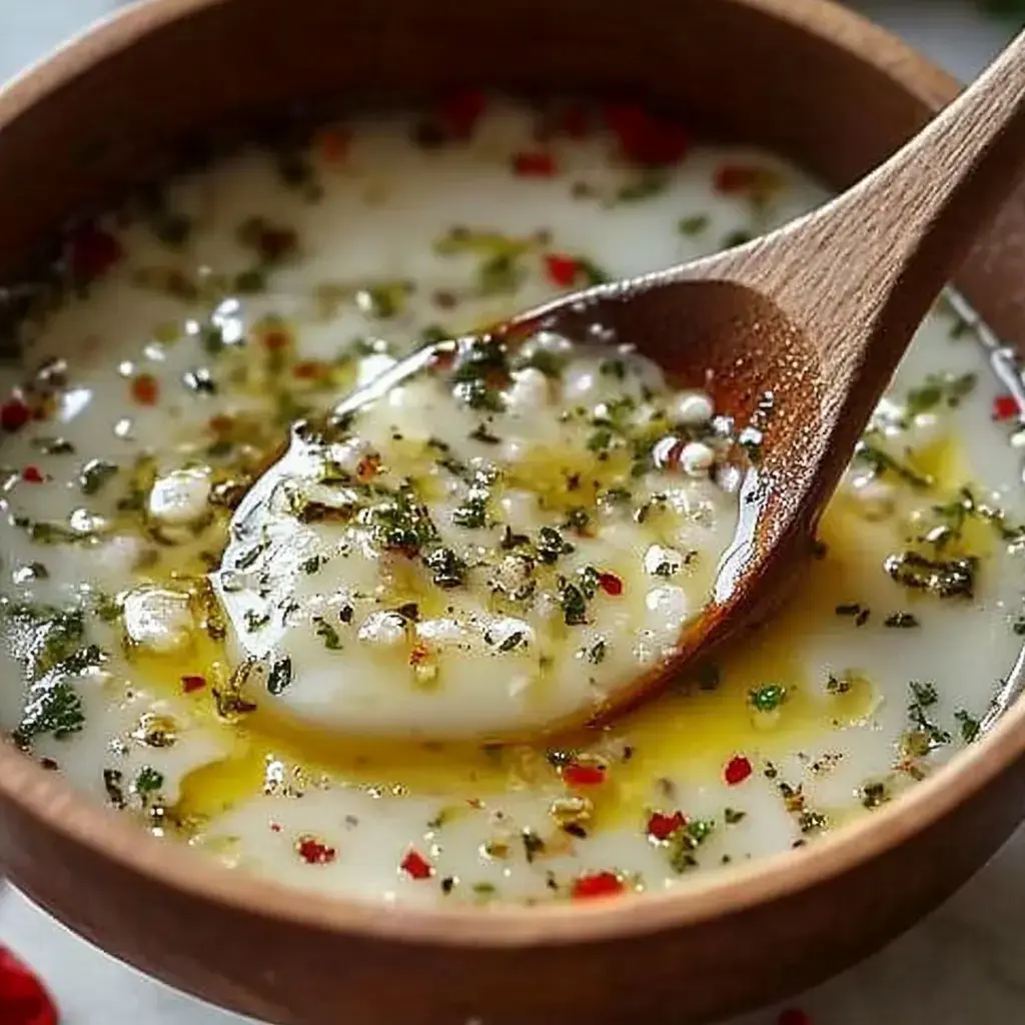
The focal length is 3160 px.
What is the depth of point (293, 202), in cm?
43.2
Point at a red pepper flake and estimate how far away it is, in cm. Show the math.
Location: (646, 135)
Edges: (605, 114), (685, 156)
Apparent size = sqrt((685 - 605)**2 + (156 - 114)**2) = 90 px
Real size ~ 1.3 cm
Depth = focal length * real size / apparent size = 3160 * 1.3 / 90 = 45.6 cm
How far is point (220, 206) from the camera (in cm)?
43.2
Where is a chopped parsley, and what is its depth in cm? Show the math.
Location: (934, 574)
Edges: (883, 565), (974, 581)
Apparent size = sqrt((974 - 883)**2 + (581 - 565)**2) = 92 px
Real size ~ 1.1 cm
Depth = focal length * real size / apparent size = 3160 * 1.1 / 92 = 37.8 cm
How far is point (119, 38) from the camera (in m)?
0.412
